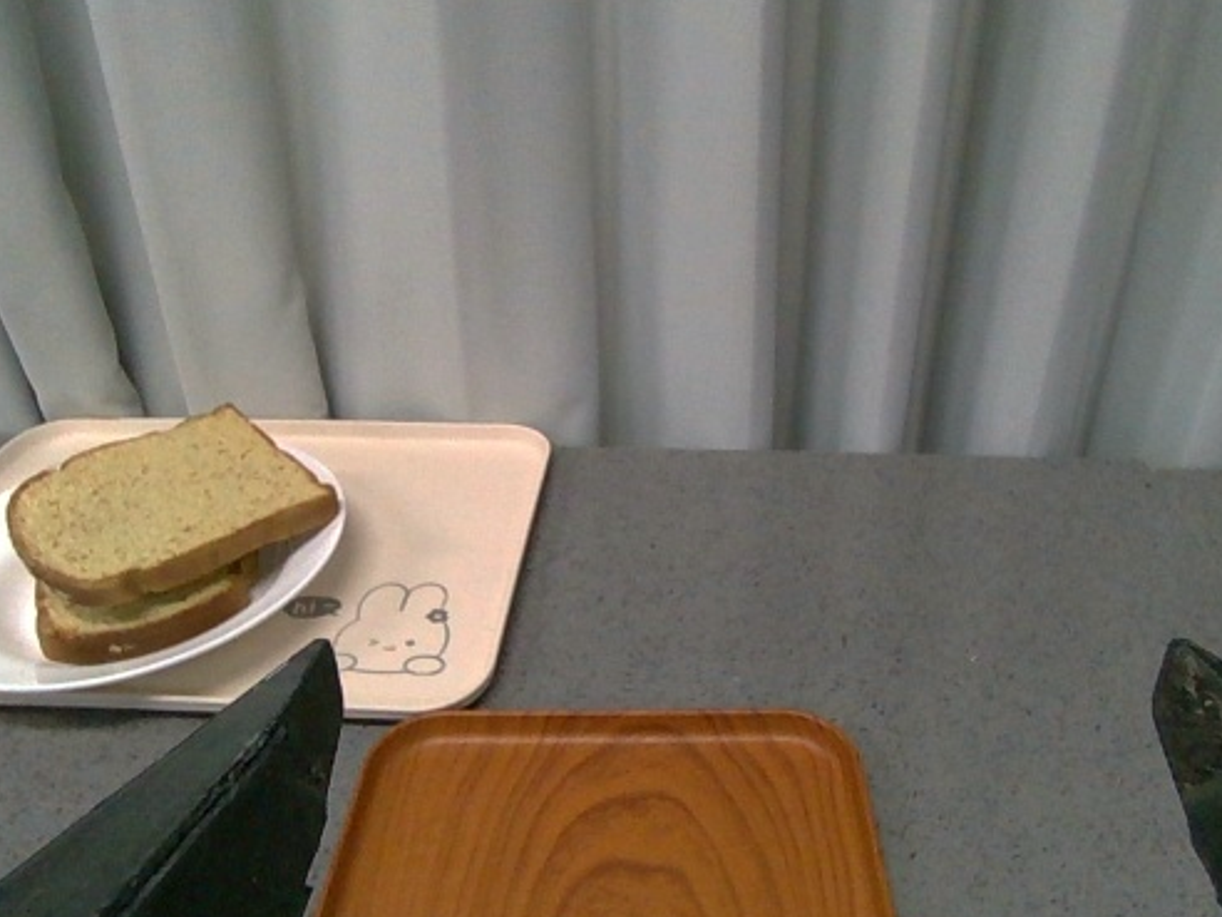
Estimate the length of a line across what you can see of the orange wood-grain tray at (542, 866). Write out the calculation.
Actual span ≈ 21.9 cm
Opposite edges: (331, 868), (882, 868)
Apparent span = 882 - 331 = 551 px
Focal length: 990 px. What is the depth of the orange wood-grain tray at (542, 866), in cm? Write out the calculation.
Depth = focal length × actual span / apparent span = 990 × 21.9 / 551 = 39.3 cm
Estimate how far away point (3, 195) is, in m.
0.580
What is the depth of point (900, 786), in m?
0.433
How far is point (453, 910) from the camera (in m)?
0.381
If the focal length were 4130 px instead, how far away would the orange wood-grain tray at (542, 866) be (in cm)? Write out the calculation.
Depth = focal length × actual span / apparent span = 4130 × 21.9 / 551 = 164.2 cm
